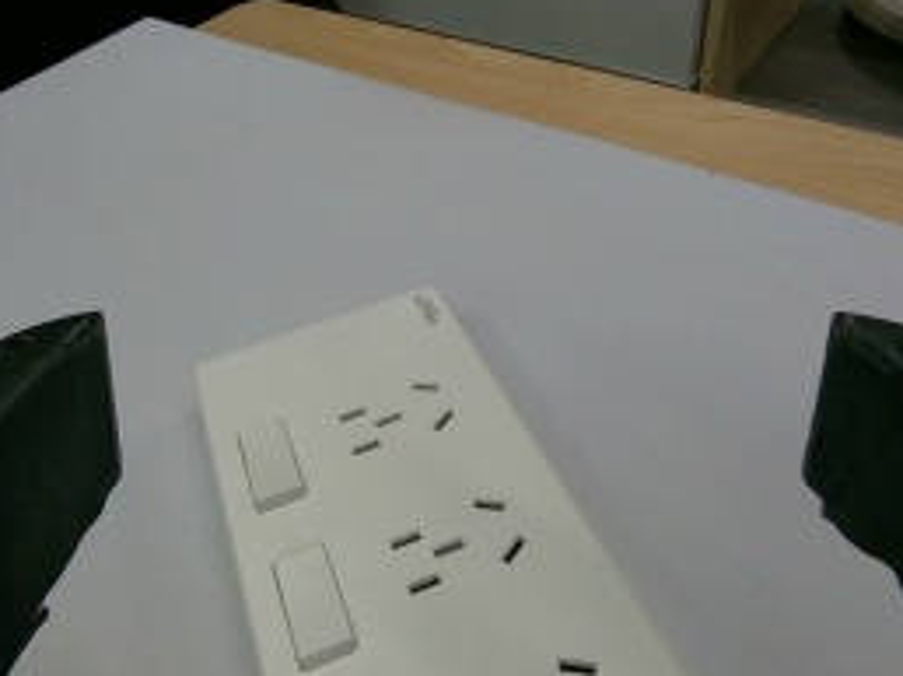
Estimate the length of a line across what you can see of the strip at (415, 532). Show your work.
Real size: about 8.5 cm
Edge pixels: (240, 572), (571, 497)
Size in pixels = sqrt((571 - 240)^2 + (572 - 497)^2) = 339 px
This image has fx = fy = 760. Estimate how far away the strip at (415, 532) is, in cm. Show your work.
Depth = focal length * real size / size in pixels = 760 * 8.5 / 339 = 19.1 cm
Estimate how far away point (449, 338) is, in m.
0.238
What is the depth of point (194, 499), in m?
0.235
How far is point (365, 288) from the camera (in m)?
0.298
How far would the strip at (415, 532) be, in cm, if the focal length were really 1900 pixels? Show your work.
Depth = focal length * real size / size in pixels = 1900 * 8.5 / 339 = 47.6 cm
